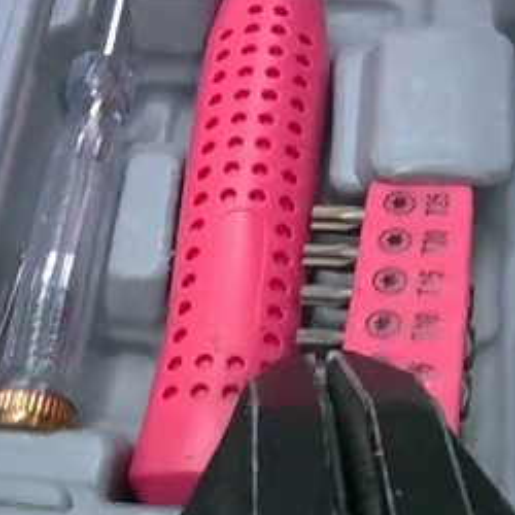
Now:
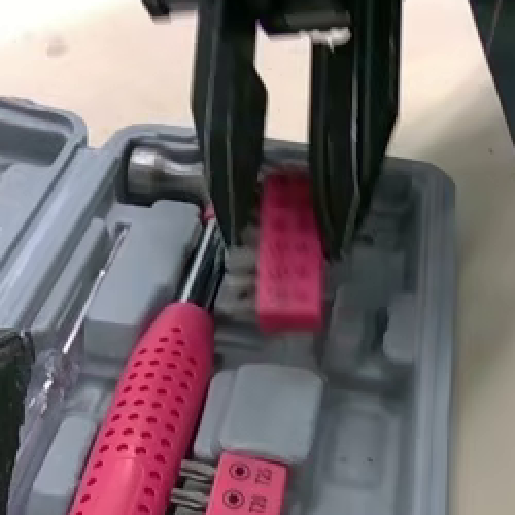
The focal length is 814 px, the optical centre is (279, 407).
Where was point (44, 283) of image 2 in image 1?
out of view
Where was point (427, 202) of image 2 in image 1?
out of view
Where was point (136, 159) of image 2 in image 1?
out of view
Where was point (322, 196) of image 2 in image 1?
out of view
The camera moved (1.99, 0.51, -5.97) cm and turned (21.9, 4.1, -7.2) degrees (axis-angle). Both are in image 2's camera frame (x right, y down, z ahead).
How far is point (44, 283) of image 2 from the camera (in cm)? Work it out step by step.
Match in image 1: out of view, so can't triangulate
Depth by eye ~ 21.9 cm
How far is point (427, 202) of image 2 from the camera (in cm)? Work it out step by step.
Match in image 1: out of view, so can't triangulate
Depth by eye ~ 25.1 cm
